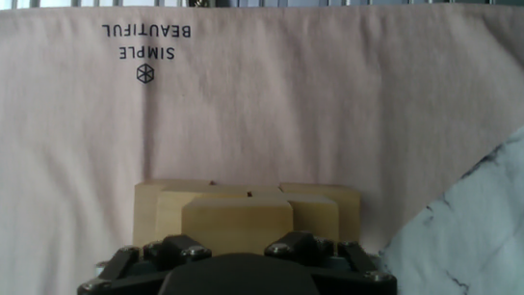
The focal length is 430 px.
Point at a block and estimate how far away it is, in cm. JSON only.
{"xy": [235, 226], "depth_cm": 22.5}
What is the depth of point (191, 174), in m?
0.409
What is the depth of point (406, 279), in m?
0.403
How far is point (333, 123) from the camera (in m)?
0.412
